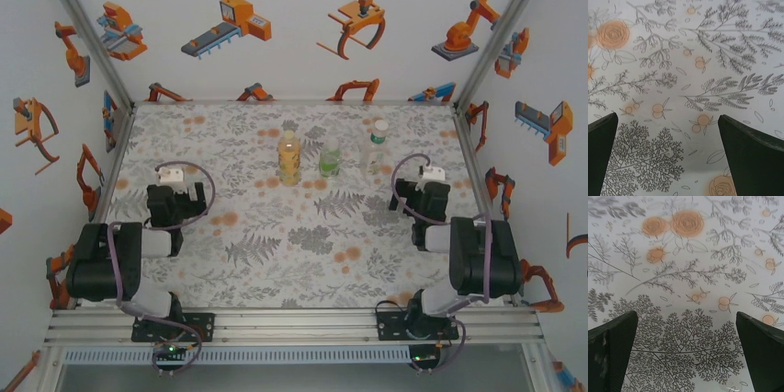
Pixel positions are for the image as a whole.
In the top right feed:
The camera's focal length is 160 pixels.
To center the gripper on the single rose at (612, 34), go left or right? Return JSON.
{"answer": "left"}
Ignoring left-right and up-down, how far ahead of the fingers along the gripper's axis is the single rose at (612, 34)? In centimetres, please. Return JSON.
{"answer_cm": 9.6}
